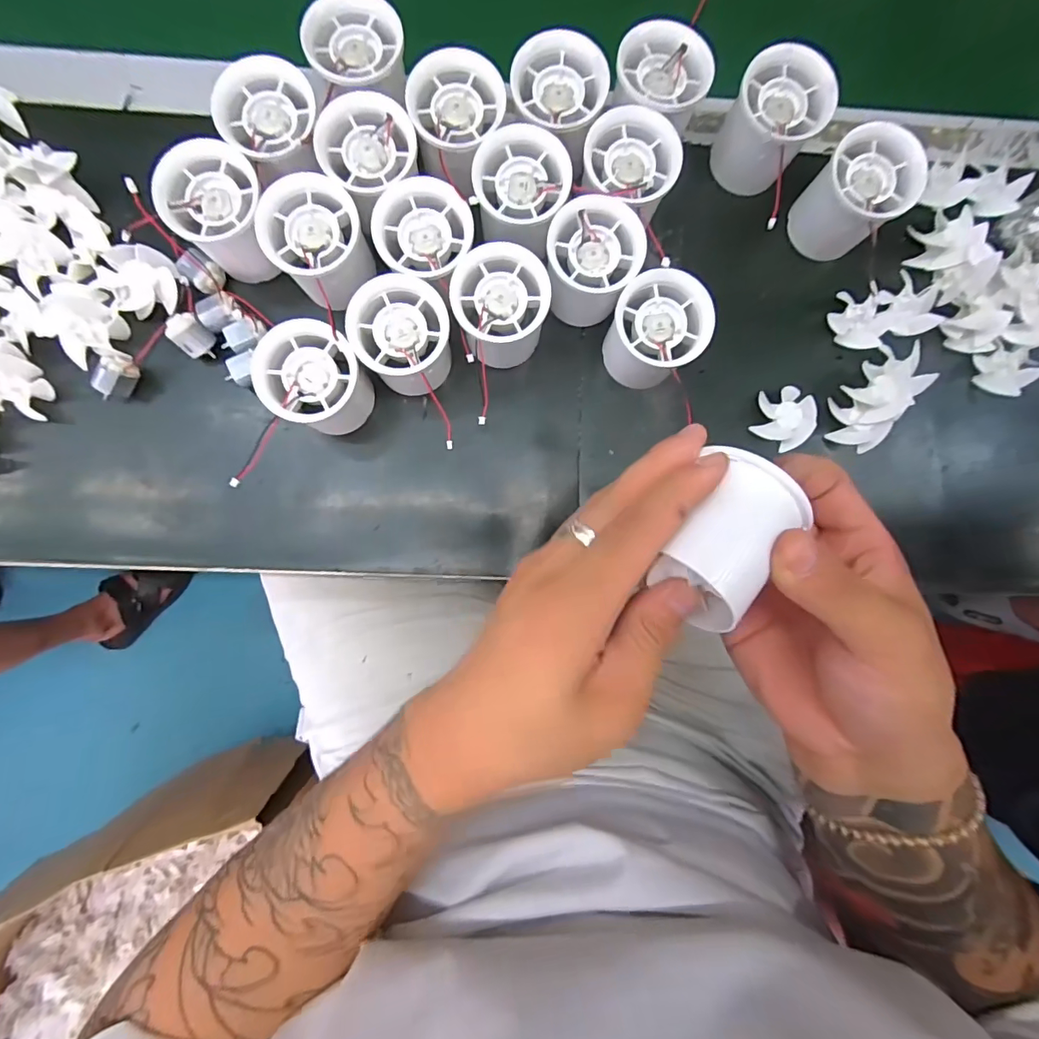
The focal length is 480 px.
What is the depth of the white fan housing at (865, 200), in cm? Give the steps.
Edges: (909, 131), (811, 260)
Real size ~ 10.5 cm
Size in the image = sqrt((909 - 811)**2 + (260 - 131)**2) = 162 px
Distance from the camera = focal length * real size / size in the image = 480 * 10.5 / 162 = 31.1 cm
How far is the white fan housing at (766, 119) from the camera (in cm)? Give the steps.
Edges: (809, 46), (740, 196)
Real size ~ 10.5 cm
Size in the image = sqrt((809 - 740)**2 + (196 - 46)**2) = 165 px
Distance from the camera = focal length * real size / size in the image = 480 * 10.5 / 165 = 30.5 cm
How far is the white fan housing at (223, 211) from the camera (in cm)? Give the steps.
Edges: (203, 138), (236, 280)
Real size ~ 8.9 cm
Size in the image = sqrt((236 - 203)**2 + (280 - 138)**2) = 146 px
Distance from the camera = focal length * real size / size in the image = 480 * 8.9 / 146 = 29.3 cm
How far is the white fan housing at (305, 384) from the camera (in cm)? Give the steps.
Edges: (251, 381), (371, 381)
Real size ~ 7.3 cm
Size in the image = 371 - 251 = 120 px
Distance from the camera = focal length * real size / size in the image = 480 * 7.3 / 120 = 29.2 cm
